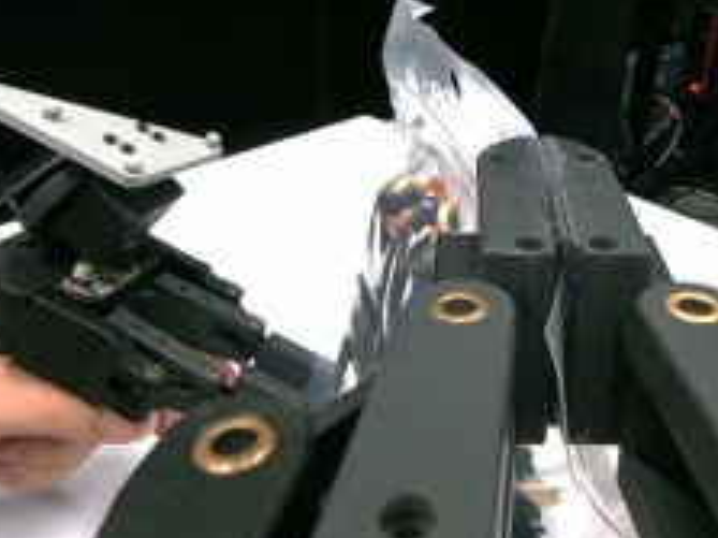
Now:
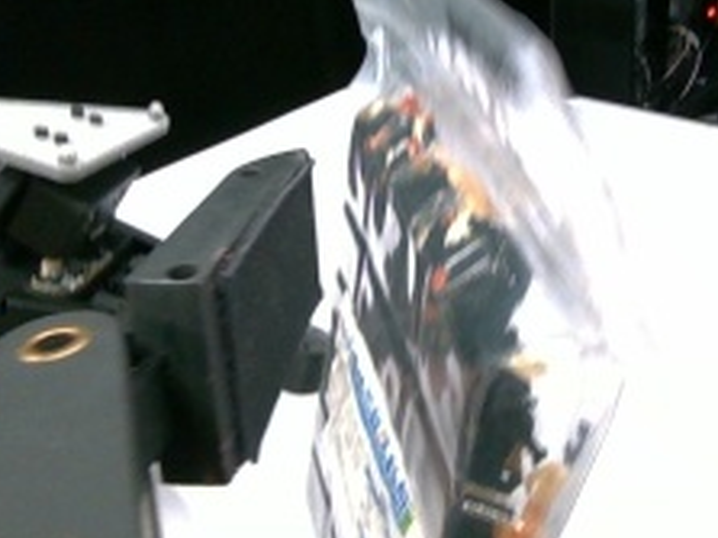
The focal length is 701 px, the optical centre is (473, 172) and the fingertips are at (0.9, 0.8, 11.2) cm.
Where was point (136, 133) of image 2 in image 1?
[195, 156]
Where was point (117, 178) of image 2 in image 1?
[167, 196]
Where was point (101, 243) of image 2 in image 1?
[132, 256]
